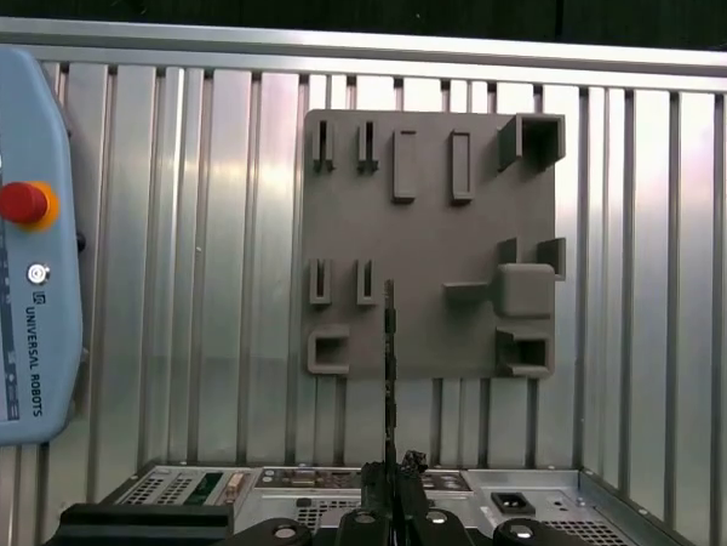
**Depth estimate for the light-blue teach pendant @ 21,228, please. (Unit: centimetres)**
34.4 centimetres

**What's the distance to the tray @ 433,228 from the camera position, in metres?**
0.391 metres

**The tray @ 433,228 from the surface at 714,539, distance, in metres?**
0.348 metres

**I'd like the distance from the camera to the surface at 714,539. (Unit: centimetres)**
39.2 centimetres

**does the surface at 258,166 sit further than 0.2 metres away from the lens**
Yes

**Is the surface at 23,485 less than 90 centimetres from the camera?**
Yes

